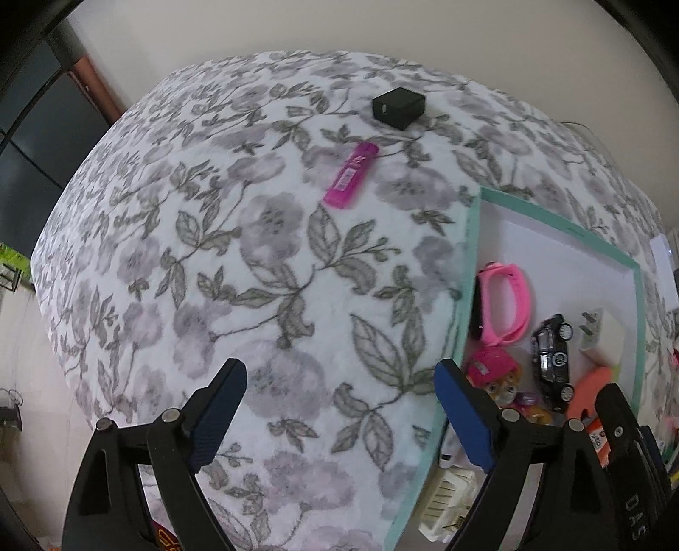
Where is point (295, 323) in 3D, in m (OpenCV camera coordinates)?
(-0.032, 0.024, 0.193)

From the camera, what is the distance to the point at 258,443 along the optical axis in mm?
167

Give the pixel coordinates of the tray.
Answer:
[461, 305]

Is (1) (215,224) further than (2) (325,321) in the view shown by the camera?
Yes

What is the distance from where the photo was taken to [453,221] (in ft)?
0.674

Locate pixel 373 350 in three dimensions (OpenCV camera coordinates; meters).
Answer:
(0.025, 0.042, 0.182)

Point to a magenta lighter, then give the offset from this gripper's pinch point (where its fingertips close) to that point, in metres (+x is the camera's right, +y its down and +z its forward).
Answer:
[351,175], offset (0.012, -0.139, 0.087)

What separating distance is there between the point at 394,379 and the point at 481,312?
0.077 meters

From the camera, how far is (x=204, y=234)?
22.8 cm

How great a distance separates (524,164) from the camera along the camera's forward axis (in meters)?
0.216

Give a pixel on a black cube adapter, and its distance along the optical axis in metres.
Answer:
(398,107), 0.217 metres

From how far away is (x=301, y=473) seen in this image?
0.158 metres

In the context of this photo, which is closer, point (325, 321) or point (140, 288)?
point (325, 321)

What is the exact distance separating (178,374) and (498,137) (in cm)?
42.7

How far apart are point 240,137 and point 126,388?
1.021 feet

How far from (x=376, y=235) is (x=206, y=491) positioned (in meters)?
0.268

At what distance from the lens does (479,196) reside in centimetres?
17.4

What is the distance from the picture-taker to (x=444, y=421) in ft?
0.441

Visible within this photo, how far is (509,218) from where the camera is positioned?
193mm
